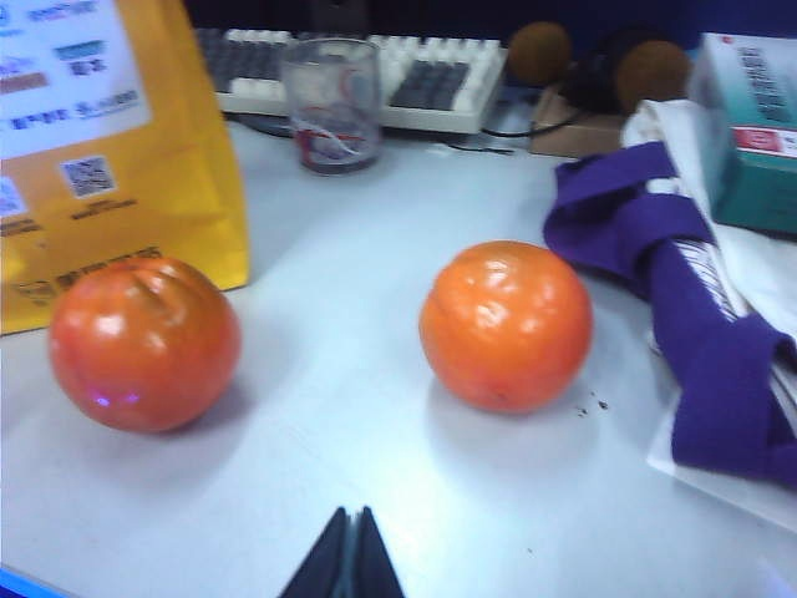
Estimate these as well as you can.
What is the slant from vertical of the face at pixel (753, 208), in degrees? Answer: 11°
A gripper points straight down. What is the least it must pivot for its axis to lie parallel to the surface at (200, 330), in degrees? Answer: 31°
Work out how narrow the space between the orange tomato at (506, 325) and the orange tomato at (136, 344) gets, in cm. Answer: 8 centimeters
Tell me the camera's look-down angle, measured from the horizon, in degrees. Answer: 38°
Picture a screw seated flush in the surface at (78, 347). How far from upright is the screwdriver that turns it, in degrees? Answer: 54°
